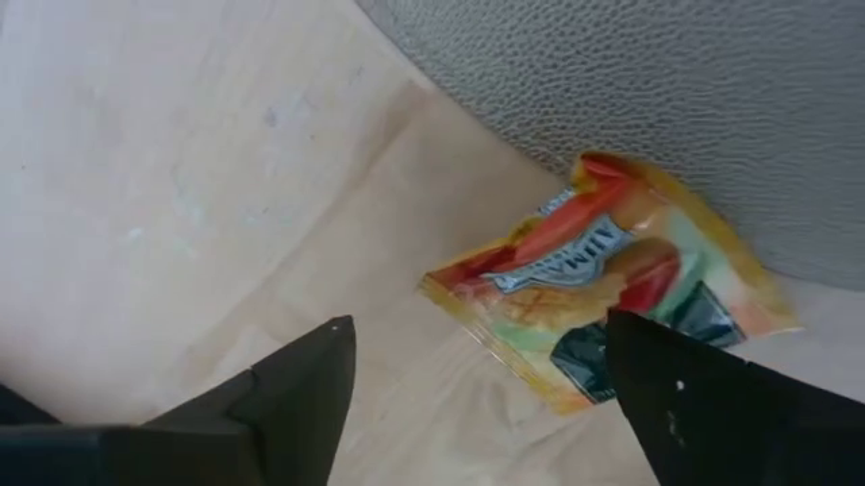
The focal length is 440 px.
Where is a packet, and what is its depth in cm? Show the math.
Pixel: (623, 247)
Edges: (516, 373), (720, 217)
Size in pixels = sqrt((720 - 516)^2 + (373 - 217)^2) = 257 px
True size: about 6.4 cm
Depth = focal length * true size / size in pixels = 440 * 6.4 / 257 = 11.0 cm
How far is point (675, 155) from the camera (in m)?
0.096
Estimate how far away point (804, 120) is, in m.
0.087
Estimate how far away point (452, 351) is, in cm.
13.8
